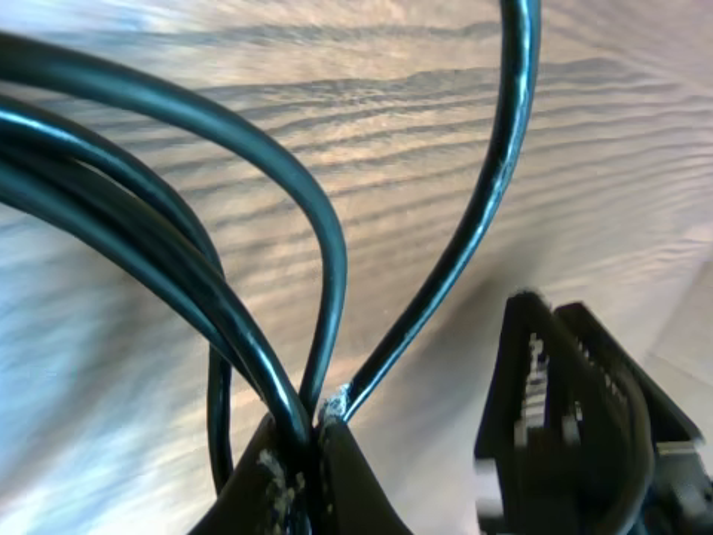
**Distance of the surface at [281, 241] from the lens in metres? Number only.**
0.137

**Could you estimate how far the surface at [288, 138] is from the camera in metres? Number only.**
0.122

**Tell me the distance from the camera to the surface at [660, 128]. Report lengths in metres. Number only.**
0.316

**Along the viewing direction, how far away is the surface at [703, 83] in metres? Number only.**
0.333

